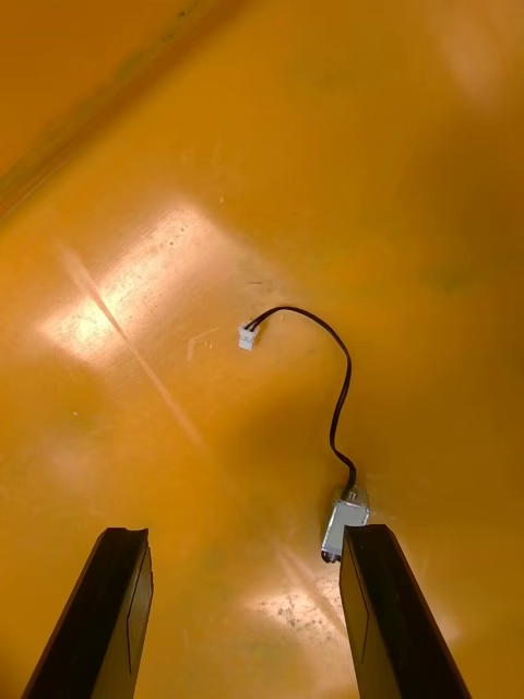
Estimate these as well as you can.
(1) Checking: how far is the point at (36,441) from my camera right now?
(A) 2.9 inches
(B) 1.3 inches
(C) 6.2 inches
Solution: (C)
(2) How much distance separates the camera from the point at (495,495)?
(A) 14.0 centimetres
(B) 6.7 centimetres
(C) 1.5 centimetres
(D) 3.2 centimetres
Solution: (A)
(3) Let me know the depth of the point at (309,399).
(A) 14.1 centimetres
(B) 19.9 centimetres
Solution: (A)
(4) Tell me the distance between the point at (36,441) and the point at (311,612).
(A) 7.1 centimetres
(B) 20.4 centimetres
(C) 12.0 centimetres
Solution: (C)
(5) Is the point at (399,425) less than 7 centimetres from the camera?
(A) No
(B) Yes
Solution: (A)
